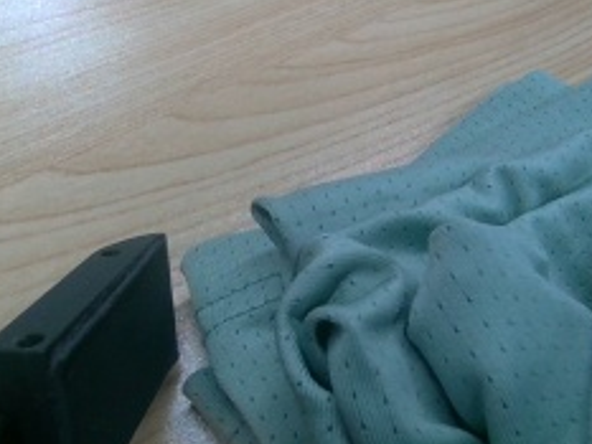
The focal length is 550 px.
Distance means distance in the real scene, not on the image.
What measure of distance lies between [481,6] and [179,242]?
4.86 inches

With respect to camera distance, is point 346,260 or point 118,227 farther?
point 118,227

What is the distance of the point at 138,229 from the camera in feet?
0.40

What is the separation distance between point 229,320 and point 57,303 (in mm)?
25

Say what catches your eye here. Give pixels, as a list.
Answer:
- green cloth (517,305)

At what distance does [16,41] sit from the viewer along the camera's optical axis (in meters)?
0.15

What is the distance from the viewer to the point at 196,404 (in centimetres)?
9.5

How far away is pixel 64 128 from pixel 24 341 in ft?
0.27

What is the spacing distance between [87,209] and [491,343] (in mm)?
90

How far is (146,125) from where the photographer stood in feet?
0.45

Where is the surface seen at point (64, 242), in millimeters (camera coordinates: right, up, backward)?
(-47, -4, -118)

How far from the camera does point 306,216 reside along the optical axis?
0.09 meters

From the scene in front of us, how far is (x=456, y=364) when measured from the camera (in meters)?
0.07

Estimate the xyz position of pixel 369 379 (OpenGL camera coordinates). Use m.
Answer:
(0.009, -0.020, -0.068)

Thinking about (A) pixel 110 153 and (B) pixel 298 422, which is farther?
(A) pixel 110 153

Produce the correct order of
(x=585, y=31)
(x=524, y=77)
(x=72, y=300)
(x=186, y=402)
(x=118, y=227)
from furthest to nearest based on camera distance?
(x=585, y=31) > (x=524, y=77) > (x=118, y=227) > (x=186, y=402) > (x=72, y=300)

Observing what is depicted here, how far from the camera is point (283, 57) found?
0.501ft

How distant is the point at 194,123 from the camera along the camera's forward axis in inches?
5.42
